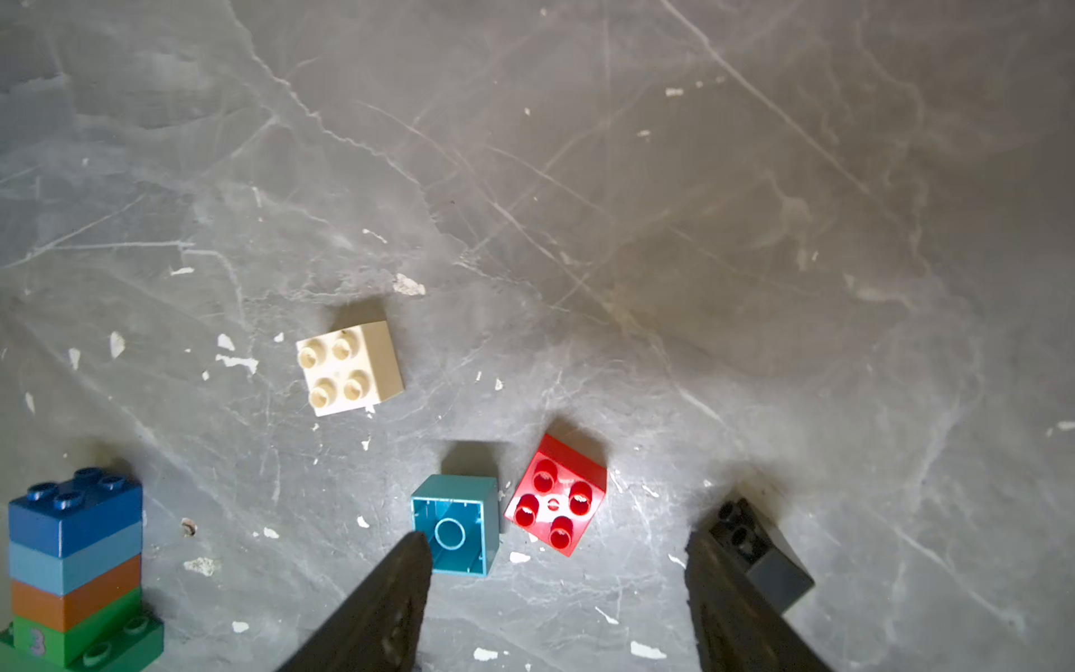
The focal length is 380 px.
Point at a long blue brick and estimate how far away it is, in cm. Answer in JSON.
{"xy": [102, 514], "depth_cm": 18.9}
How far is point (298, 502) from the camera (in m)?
0.194
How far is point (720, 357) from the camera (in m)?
0.158
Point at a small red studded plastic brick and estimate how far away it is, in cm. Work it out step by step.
Pixel: (557, 498)
Opposite edges: (524, 476), (593, 516)
Span in the image = √((593 − 524)² + (516 − 476)²) = 80 px
True span ≈ 3.1 cm
Distance = focal length × true span / span in the image = 380 × 3.1 / 80 = 14.7 cm
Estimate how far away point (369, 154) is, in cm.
17.0
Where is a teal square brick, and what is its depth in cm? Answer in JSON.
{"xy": [453, 502], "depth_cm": 16.9}
